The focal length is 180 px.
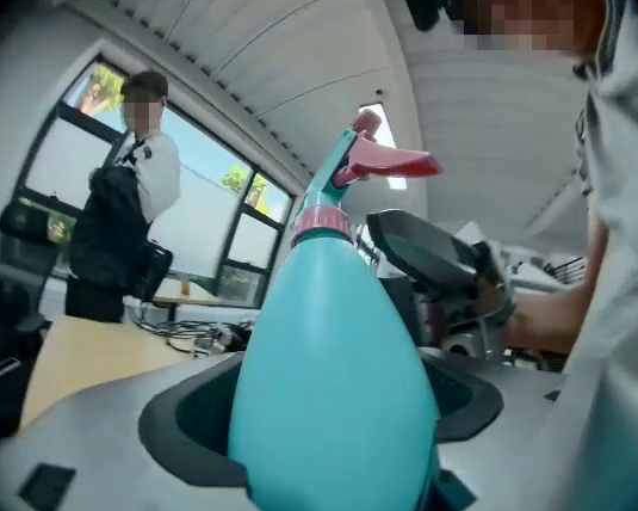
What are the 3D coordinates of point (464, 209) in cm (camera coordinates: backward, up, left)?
(-239.9, 77.7, -235.4)

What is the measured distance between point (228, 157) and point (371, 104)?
79.68 inches

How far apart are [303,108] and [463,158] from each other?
1.880 metres

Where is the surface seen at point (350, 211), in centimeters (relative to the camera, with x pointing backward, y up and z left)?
(-399.8, 99.5, -69.9)

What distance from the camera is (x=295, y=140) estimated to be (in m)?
2.261

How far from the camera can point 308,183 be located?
3037mm

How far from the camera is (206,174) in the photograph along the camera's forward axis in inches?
82.52

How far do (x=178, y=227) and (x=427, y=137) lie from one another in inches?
120.49

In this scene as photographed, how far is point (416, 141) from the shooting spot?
1.477 meters

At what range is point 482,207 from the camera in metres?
2.139

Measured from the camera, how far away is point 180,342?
0.551 m

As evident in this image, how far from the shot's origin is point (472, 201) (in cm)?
213.9

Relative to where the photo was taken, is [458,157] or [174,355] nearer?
[174,355]

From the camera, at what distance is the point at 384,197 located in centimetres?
302.9

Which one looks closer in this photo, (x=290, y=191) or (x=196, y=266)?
(x=196, y=266)

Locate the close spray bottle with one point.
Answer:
(335, 414)

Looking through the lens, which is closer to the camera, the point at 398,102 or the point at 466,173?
the point at 398,102

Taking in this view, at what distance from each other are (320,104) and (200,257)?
235.2 cm
